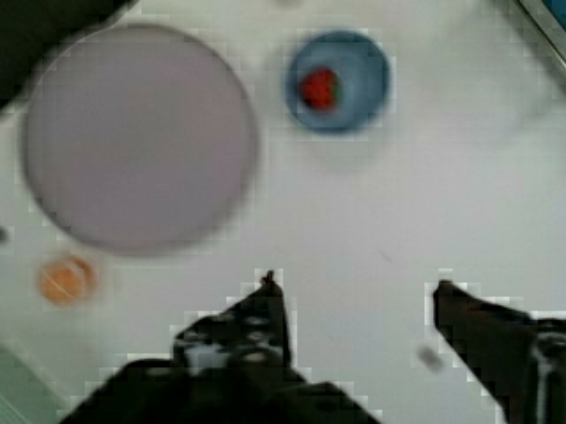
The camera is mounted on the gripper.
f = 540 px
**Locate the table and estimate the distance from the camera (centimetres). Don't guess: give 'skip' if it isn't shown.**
(x=437, y=212), 56.6cm

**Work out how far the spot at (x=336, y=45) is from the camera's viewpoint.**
56.2cm

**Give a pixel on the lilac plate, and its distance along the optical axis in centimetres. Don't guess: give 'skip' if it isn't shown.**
(x=138, y=136), 54.5cm

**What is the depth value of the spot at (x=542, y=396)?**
12.2cm

